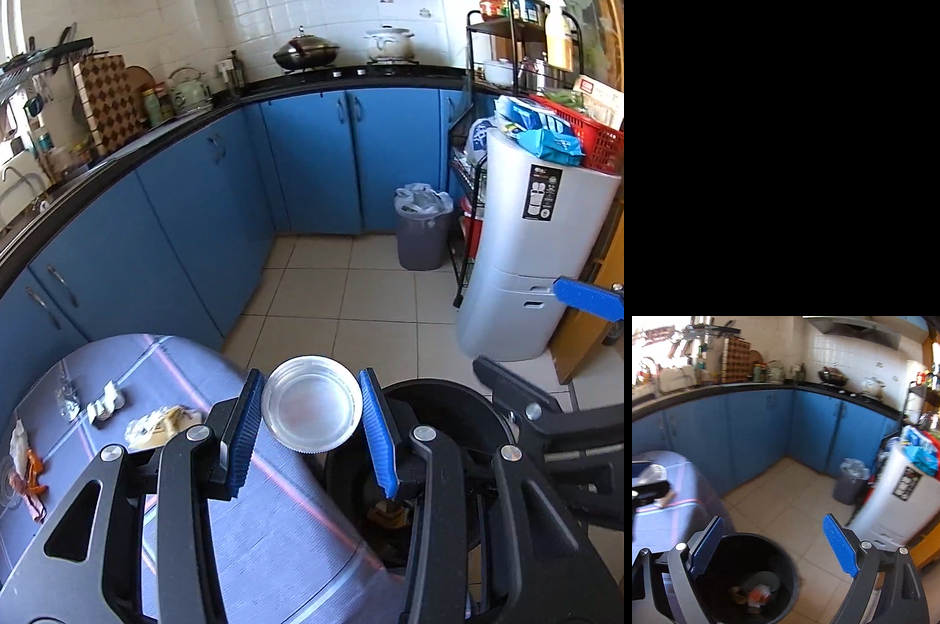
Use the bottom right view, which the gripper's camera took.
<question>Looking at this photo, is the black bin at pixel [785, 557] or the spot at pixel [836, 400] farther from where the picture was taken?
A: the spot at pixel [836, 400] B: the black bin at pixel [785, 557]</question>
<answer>A</answer>
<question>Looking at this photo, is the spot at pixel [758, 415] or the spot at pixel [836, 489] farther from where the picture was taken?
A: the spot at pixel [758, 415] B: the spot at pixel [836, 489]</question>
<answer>B</answer>
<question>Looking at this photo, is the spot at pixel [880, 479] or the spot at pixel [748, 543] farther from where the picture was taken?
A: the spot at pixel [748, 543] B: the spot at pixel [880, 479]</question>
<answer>B</answer>
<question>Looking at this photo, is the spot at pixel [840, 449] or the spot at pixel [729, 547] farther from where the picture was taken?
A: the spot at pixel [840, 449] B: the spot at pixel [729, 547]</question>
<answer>A</answer>
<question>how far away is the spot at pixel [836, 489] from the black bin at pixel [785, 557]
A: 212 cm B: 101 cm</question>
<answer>B</answer>
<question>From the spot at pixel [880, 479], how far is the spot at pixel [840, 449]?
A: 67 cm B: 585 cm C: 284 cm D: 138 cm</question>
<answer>A</answer>
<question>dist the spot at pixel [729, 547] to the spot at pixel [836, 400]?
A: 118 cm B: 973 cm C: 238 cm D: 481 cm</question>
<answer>A</answer>
